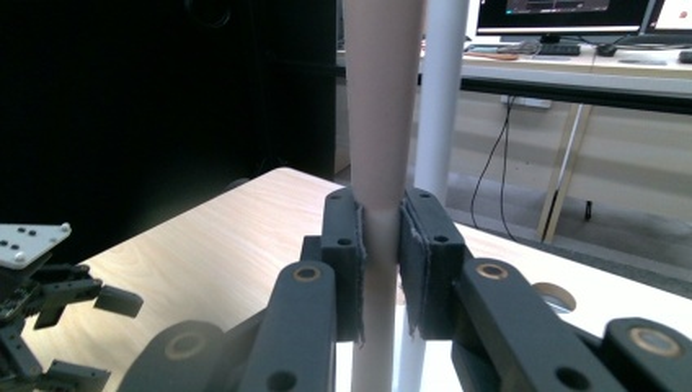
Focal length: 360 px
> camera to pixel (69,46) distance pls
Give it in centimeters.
105.9 centimeters
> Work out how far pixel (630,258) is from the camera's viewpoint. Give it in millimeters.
1441 millimeters
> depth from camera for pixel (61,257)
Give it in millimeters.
1183 millimeters
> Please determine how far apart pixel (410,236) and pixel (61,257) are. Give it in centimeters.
147.8 centimeters
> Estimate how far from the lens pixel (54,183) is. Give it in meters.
1.111 meters
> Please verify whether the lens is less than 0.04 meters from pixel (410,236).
No
